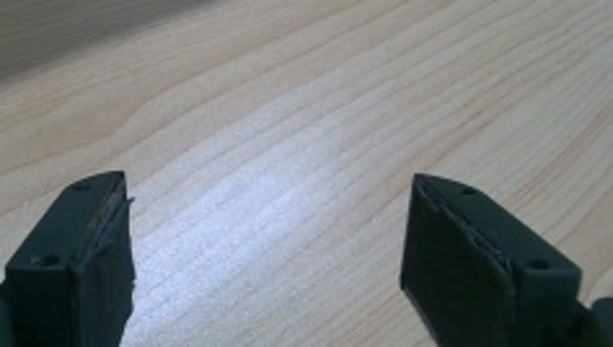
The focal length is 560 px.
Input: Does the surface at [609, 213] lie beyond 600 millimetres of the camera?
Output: No.
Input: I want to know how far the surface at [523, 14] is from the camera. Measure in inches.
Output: Close to 11.3 inches.
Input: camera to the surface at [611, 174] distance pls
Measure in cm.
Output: 24.0 centimetres.
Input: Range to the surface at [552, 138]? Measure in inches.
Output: It's about 9.5 inches away.
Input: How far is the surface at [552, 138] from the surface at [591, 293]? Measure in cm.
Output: Close to 6.8 centimetres.
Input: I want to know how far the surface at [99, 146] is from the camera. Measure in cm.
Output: It's roughly 16.7 centimetres from the lens.
